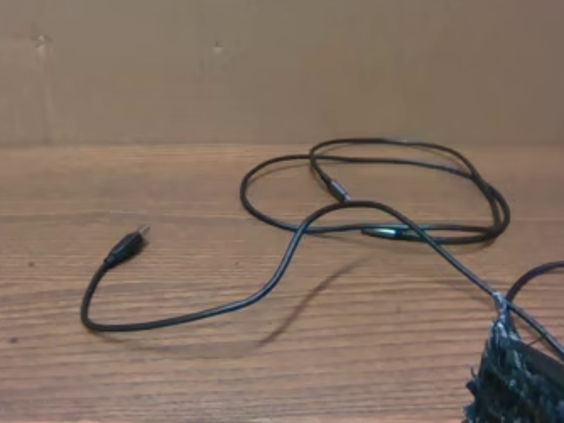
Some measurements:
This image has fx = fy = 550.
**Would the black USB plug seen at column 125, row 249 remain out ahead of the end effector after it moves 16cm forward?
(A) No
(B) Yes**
B

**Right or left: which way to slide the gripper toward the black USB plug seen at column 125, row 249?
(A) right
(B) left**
B

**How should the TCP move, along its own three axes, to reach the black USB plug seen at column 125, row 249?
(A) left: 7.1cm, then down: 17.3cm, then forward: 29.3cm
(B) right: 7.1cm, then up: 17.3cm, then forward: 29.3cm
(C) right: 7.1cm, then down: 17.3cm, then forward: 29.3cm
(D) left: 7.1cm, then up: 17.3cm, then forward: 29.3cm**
A

